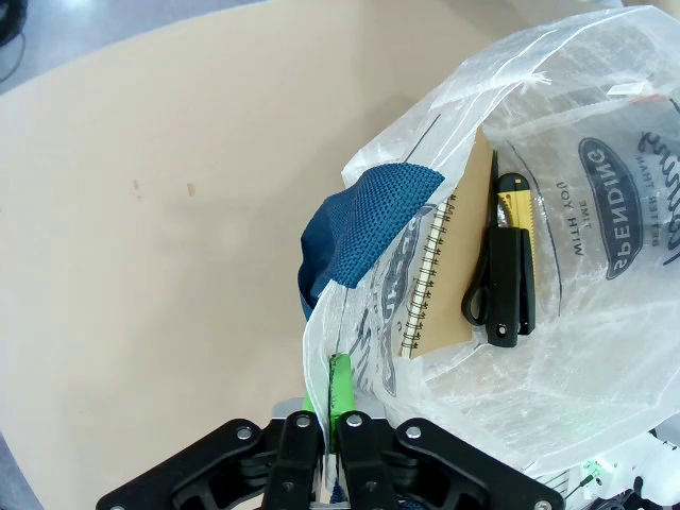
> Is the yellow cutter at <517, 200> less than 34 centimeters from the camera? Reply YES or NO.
YES
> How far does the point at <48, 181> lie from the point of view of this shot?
32.9 centimeters
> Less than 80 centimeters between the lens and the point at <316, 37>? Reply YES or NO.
YES
